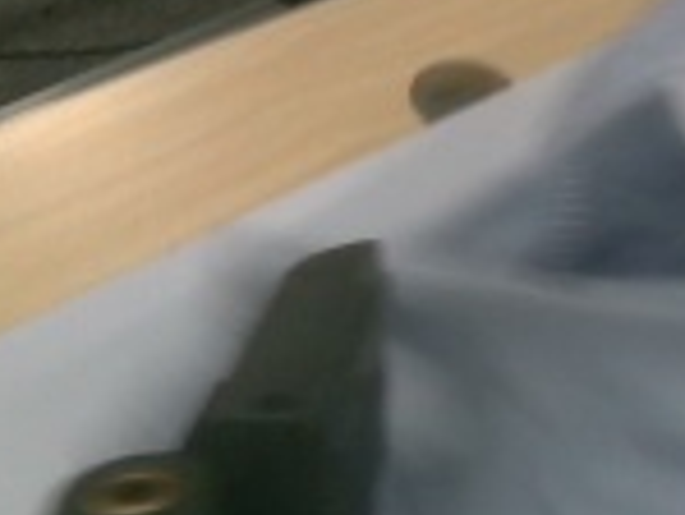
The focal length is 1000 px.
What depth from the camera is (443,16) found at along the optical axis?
467 millimetres

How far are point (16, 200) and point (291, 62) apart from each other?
129 millimetres

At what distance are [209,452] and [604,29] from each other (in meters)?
0.436

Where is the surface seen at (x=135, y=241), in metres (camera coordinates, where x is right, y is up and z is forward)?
(-0.073, 0.006, 0.376)

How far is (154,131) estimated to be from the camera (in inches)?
16.12

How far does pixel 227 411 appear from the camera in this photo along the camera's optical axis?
0.243ft

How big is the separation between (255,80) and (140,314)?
0.141 m

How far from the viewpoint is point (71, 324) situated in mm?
326

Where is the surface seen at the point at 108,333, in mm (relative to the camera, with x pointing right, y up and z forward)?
(-72, -24, 324)

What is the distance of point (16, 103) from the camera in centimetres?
132.2

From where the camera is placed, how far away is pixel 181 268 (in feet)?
1.122

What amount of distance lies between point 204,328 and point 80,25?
3.880ft

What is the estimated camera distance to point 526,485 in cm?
24.8

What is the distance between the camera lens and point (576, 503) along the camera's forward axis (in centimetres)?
24.8

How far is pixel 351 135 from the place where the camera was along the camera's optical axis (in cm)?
41.5

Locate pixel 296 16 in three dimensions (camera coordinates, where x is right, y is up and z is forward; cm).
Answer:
(-1.9, 10.9, 46.0)

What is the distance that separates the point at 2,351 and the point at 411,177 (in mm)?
152
